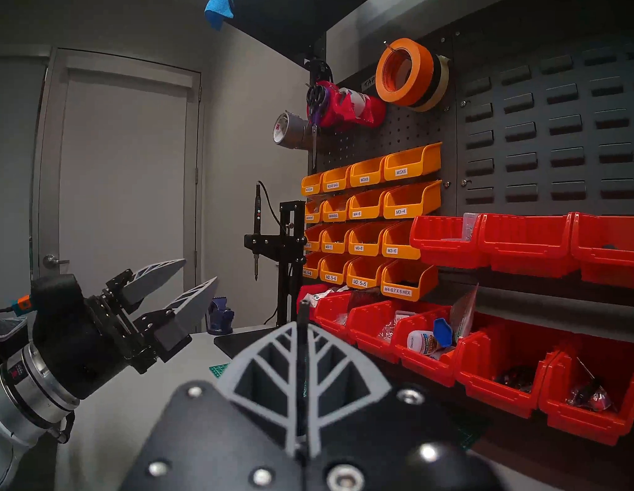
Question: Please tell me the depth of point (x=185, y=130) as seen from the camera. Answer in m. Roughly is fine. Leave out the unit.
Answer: 2.15

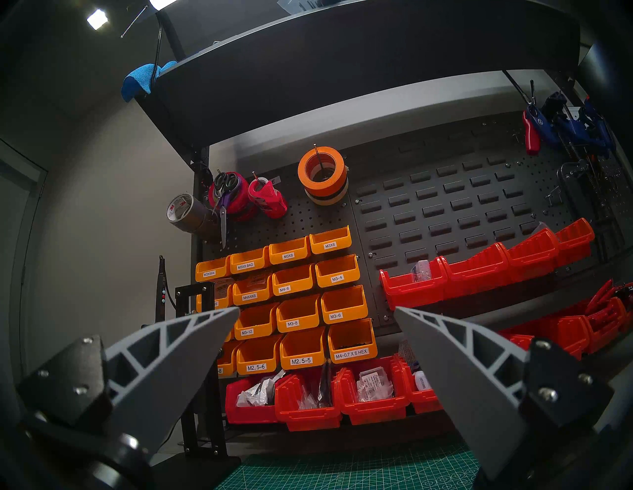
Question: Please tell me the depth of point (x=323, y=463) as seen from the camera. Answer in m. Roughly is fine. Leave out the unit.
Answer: 0.37

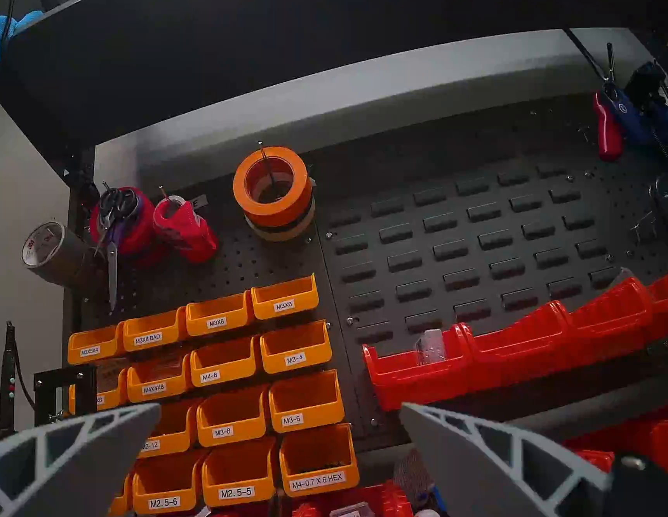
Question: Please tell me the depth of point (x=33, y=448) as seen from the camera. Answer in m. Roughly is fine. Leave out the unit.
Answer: 0.06

